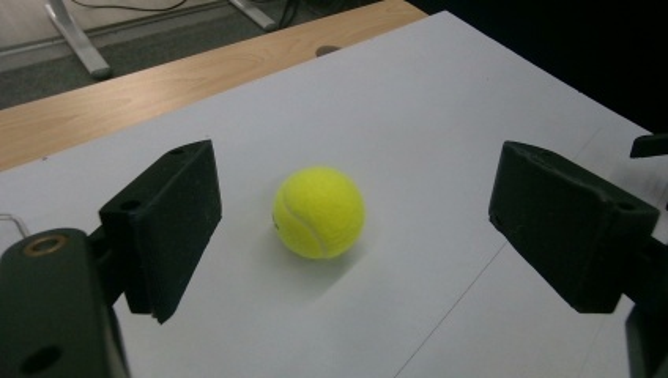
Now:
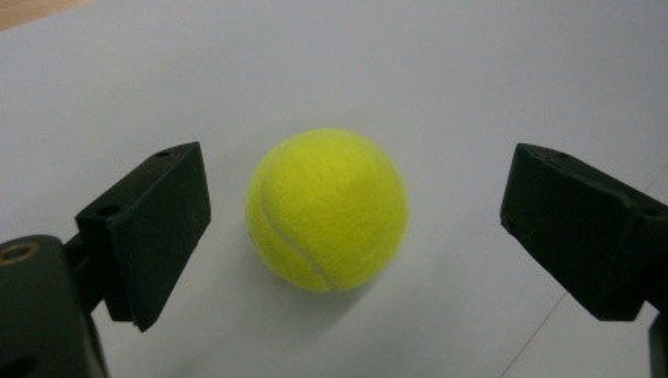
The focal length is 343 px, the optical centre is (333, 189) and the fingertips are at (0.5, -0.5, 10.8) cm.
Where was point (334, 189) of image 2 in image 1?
[323, 190]
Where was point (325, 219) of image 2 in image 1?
[319, 205]
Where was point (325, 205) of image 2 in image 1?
[318, 197]
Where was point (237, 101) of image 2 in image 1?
[255, 166]
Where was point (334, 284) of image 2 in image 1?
[325, 245]
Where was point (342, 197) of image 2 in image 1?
[328, 194]
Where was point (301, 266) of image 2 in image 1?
[305, 233]
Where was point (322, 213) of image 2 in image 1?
[317, 201]
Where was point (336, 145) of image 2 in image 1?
[322, 171]
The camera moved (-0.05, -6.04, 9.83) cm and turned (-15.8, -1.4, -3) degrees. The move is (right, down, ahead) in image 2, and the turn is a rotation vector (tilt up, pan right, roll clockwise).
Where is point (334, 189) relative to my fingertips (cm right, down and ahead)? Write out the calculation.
In image 1: (323, 190)
Lens distortion: small
With the camera's turn undone = (323, 190) rotated by (15.8, 1.4, 3) degrees = (334, 93)
Parallax in y = 93 - 189 = -96 px
Pixels from centre = 93 - 189 = -96 px
Depth = (focal length * move down - pixels from centre * move ahead) / parallax = (343 * (-6.04) - (-96) * 9.83) / (-96) = (-2071.72 - (-943.68)) / (-96) = -1128.04 / (-96) = 11.8 cm
Right of the camera = (x - centre x) * depth / focal length = (334 - 333) * 11.8 / 343 = 0.0 cm
Down from the camera = (y - centre y) * depth / focal length = (189 - 189) * 11.8 / 343 = 0.0 cm
From the fingertips = (right, down, depth) - fingertips = (0.0, 0.0, 11.8) - (0.5, -0.5, 10.8) = (-0.5, 0.5, 1.0) cm
Between the fingers? maybe
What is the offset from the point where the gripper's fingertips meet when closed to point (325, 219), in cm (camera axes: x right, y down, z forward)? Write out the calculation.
In image 1: (319, 205)
Lens distortion: small
With the camera's turn undone = (319, 205) rotated by (15.8, 1.4, 3) degrees = (329, 108)
Parallax in y = 108 - 219 = -111 px
Pixels from centre = 108 - 189 = -81 px
Depth = (focal length * move down - pixels from centre * move ahead) / parallax = (343 * (-6.04) - (-81) * 9.83) / (-111) = (-2071.72 - (-796.23)) / (-111) = -1275.49 / (-111) = 11.5 cm
Right of the camera = (x - centre x) * depth / focal length = (325 - 333) * 11.5 / 343 = -0.3 cm
Down from the camera = (y - centre y) * depth / focal length = (219 - 189) * 11.5 / 343 = 1.0 cm
From the fingertips = (right, down, depth) - fingertips = (-0.3, 1.0, 11.5) - (0.5, -0.5, 10.8) = (-0.8, 1.5, 0.7) cm
Between the fingers? maybe
